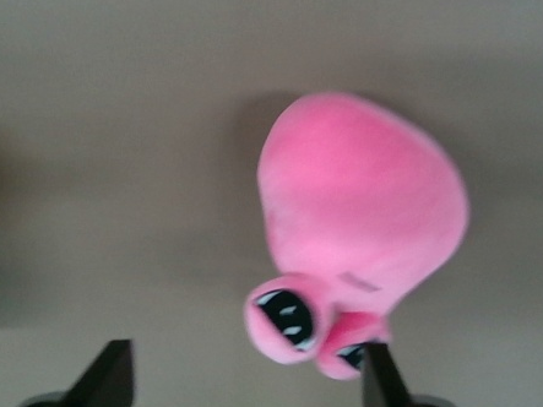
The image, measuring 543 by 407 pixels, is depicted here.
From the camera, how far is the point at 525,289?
1.727 ft

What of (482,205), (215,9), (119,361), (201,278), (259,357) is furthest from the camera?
(259,357)

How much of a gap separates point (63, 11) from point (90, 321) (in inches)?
13.21

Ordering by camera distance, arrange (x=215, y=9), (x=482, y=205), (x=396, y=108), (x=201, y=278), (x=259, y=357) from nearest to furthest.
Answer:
1. (x=215, y=9)
2. (x=396, y=108)
3. (x=482, y=205)
4. (x=201, y=278)
5. (x=259, y=357)

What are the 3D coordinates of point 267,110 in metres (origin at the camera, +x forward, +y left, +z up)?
(0.439, 0.003, 0.086)

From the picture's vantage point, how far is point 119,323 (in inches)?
21.73

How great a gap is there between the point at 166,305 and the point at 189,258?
7.0 cm

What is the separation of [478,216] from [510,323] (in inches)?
6.10

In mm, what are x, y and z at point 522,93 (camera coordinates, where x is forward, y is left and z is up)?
(429, -234, 102)

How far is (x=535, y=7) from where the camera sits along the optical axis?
0.396 m

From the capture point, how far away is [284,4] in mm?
398

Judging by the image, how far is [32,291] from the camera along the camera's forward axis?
53.3 cm

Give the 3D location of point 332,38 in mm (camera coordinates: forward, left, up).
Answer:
(409, -54, 145)

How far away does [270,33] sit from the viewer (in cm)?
40.9

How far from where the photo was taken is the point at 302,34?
40.9cm

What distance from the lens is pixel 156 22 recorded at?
406 millimetres

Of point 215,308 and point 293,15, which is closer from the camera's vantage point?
point 293,15

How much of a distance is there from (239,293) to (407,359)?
0.222m

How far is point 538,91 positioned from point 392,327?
11.72 inches

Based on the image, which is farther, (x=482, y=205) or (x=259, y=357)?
(x=259, y=357)

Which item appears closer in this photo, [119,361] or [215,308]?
[119,361]

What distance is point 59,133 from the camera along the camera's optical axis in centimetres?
45.1

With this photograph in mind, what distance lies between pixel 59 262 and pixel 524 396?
0.586 meters
